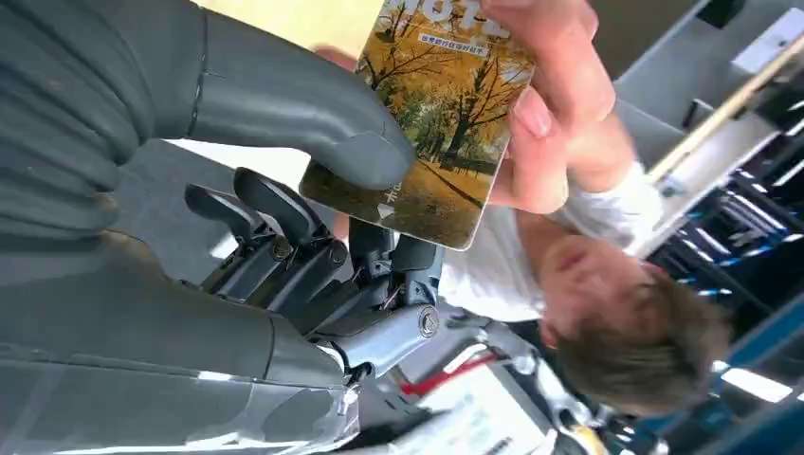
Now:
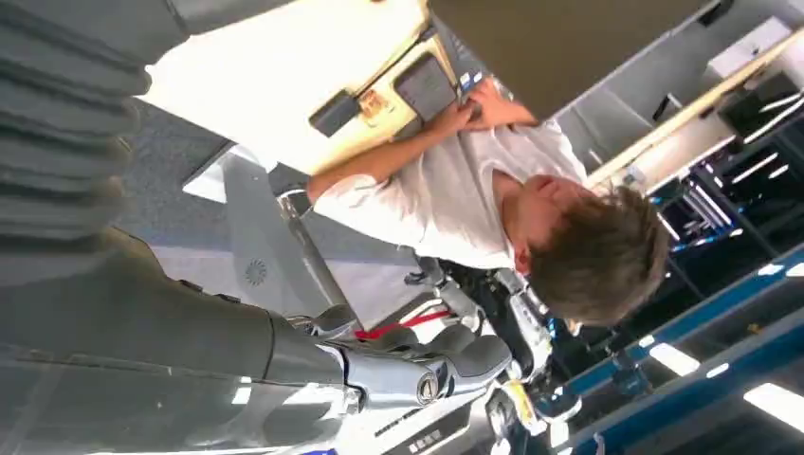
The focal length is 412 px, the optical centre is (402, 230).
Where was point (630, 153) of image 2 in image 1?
[664, 164]
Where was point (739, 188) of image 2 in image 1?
[786, 189]
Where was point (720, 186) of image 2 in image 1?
[763, 191]
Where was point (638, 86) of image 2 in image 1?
[659, 96]
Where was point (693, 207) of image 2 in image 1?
[737, 217]
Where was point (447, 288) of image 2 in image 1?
[493, 328]
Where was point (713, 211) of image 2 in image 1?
[760, 218]
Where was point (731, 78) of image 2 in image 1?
[760, 74]
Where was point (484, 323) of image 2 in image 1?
[540, 365]
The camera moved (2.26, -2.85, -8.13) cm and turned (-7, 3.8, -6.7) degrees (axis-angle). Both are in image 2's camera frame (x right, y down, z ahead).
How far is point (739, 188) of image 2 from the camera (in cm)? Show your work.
Same point in image 1: (786, 189)
Lens distortion: small
Without the rotation = (786, 189) rotated by (7, -3.8, 6.7) degrees = (747, 183)
Parallax in x = 747 − 739 = 8 px, too small to triangulate
Estimated depth ≈ 507.6 cm
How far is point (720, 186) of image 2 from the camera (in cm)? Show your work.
Same point in image 1: (763, 191)
Lens distortion: small
Without the rotation = (763, 191) rotated by (7, -3.8, 6.7) degrees = (726, 182)
Parallax in x = 726 − 720 = 6 px, too small to triangulate
Estimated depth ≈ 512.9 cm
